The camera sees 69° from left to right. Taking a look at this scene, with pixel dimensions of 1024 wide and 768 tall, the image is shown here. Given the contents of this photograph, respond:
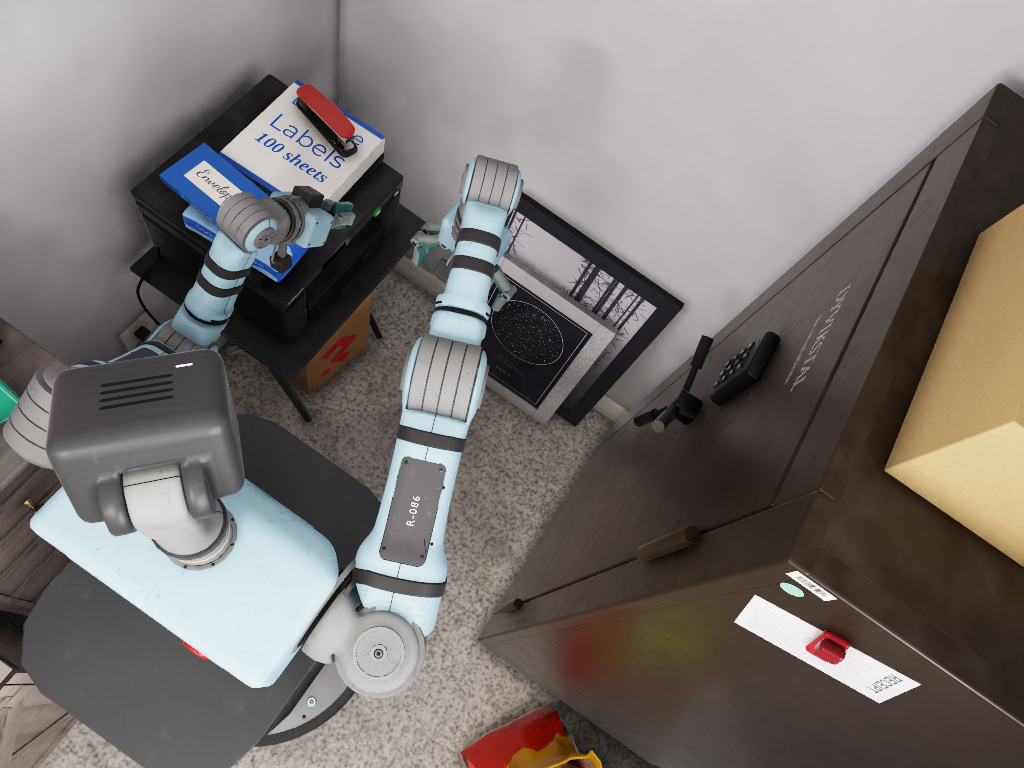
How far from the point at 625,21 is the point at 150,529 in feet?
3.59

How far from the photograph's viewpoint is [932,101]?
3.512 ft

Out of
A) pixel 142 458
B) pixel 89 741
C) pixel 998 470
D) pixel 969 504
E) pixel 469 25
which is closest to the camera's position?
pixel 142 458

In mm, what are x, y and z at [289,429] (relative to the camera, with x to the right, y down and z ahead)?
(-624, 128, 2084)

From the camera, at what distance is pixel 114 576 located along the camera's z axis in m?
0.70

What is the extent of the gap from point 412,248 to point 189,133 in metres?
0.87

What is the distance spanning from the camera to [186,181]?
1263mm

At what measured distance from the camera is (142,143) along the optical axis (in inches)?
51.27

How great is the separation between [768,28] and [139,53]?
0.97 metres

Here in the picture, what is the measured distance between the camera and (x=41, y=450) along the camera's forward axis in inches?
30.26

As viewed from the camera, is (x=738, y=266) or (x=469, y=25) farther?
(x=738, y=266)

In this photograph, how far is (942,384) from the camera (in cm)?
69.6

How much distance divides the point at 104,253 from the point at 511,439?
1.20 m

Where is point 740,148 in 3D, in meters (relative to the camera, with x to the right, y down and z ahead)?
(0.403, -0.415, 1.310)

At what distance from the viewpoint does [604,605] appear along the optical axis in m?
1.07

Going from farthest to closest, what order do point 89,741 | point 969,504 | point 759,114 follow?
point 89,741 > point 759,114 > point 969,504

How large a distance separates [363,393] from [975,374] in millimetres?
1734

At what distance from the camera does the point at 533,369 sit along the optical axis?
2.11m

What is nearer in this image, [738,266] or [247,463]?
[247,463]

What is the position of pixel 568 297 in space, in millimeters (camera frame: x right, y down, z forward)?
(142, -218, 1868)

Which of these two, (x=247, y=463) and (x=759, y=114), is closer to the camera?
(x=247, y=463)

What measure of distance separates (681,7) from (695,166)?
11.87 inches

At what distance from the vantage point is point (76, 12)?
3.335 ft
